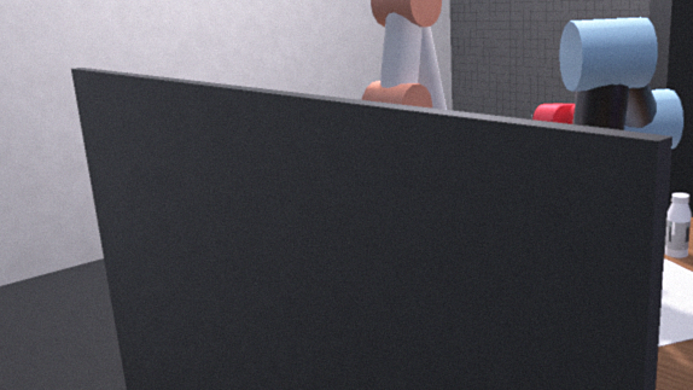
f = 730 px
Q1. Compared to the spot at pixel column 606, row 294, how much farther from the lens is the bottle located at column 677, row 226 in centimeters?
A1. ~81.4 centimeters

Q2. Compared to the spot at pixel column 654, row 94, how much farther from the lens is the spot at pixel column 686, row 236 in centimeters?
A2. ~18.7 centimeters

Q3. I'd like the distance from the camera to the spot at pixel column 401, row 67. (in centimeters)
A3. ~104.7 centimeters

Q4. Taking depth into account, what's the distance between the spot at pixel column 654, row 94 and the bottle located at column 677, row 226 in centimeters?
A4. ~31.9 centimeters

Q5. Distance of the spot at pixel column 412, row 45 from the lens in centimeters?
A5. ~105.2 centimeters

